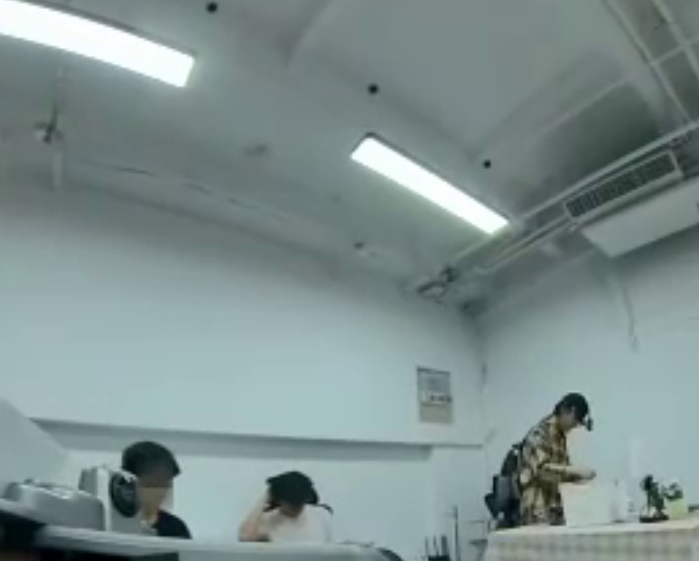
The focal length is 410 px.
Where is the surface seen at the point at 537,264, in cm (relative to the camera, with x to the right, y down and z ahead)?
(186.8, -23.5, 389.9)

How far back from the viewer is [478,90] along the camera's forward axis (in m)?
2.661

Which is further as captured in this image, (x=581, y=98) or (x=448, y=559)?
(x=448, y=559)

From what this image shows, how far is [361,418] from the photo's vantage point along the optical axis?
3323 millimetres

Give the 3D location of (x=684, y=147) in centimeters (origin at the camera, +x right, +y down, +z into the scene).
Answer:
(230.2, -115.6, 237.3)

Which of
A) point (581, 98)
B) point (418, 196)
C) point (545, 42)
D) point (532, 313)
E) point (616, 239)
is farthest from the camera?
point (532, 313)

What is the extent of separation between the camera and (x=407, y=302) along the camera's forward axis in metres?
4.100

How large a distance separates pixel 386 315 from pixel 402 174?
166.7 cm

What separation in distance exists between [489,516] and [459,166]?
334.6 centimetres

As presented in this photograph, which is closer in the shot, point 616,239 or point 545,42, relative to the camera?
point 545,42

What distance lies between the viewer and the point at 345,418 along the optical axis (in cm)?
324.9

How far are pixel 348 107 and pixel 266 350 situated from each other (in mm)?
1809

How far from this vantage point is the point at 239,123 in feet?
9.564

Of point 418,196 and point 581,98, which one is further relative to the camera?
point 418,196

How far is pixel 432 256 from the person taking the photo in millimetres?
3956

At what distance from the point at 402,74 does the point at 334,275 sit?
1777 millimetres

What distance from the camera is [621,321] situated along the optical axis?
9.702ft

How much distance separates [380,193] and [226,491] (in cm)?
252.9

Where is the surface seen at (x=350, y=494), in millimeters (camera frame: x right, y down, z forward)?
(-69, 1689, 3038)

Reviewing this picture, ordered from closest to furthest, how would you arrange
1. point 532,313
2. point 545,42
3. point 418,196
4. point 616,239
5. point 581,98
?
1. point 545,42
2. point 581,98
3. point 616,239
4. point 418,196
5. point 532,313

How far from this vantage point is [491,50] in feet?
7.937

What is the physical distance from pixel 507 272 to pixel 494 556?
3.151m

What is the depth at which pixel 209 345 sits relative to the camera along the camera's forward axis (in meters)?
3.018
